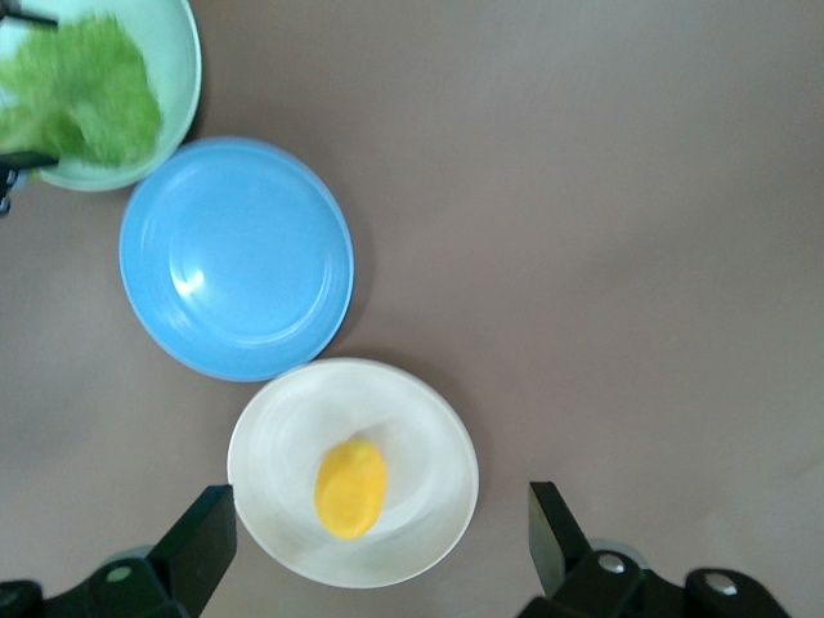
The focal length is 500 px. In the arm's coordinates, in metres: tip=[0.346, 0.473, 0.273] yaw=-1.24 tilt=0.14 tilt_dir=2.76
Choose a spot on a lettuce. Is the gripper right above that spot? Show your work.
Lettuce: pixel (75, 80)
Spot straight below the gripper: (428, 310)
Gap right in the picture ≈ -0.257 m
Gap up in the picture ≈ 0.182 m
Picture right, in the arm's axes = (cos(yaw), sin(yaw)) = (cos(-1.24), sin(-1.24)) = (0.325, -0.946)
Picture up, in the arm's axes = (-sin(yaw), cos(yaw)) = (0.946, 0.325)
Move = gap right × picture right + gap up × picture up = -0.257 × (0.325, -0.946) + 0.182 × (0.946, 0.325) = (0.089, 0.302) m
Target = tip + move = (0.346, 0.473) + (0.089, 0.302) = (0.435, 0.775) m
Length of the move = √(0.089² + 0.302²) = 0.315 m
Lined up (within 0.02 m)? 0.315 ≥ 0.02, so no
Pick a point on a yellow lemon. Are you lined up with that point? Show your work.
Yellow lemon: pixel (350, 488)
Spot straight below the gripper: (428, 310)
Gap right in the picture ≈ -0.061 m
Gap up in the picture ≈ -0.137 m
Picture right, in the arm's axes = (cos(yaw), sin(yaw)) = (cos(-1.24), sin(-1.24)) = (0.325, -0.946)
Picture up, in the arm's axes = (-sin(yaw), cos(yaw)) = (0.946, 0.325)
Move = gap right × picture right + gap up × picture up = -0.061 × (0.325, -0.946) + (-0.137) × (0.946, 0.325) = (-0.149, 0.013) m
Target = tip + move = (0.346, 0.473) + (-0.149, 0.013) = (0.197, 0.486) m
Length of the move = √((-0.149)² + 0.013²) = 0.150 m
Lined up (within 0.02 m)? 0.150 ≥ 0.02, so no
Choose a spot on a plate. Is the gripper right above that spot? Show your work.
Plate: pixel (325, 402)
Spot straight below the gripper: (428, 310)
Gap right in the picture ≈ -0.093 m
Gap up in the picture ≈ -0.083 m
Picture right, in the arm's axes = (cos(yaw), sin(yaw)) = (cos(-1.24), sin(-1.24)) = (0.325, -0.946)
Picture up, in the arm's axes = (-sin(yaw), cos(yaw)) = (0.946, 0.325)
Move = gap right × picture right + gap up × picture up = -0.093 × (0.325, -0.946) + (-0.083) × (0.946, 0.325) = (-0.109, 0.061) m
Target = tip + move = (0.346, 0.473) + (-0.109, 0.061) = (0.237, 0.534) m
Length of the move = √((-0.109)² + 0.061²) = 0.125 m
Lined up (within 0.02 m)? 0.125 ≥ 0.02, so no
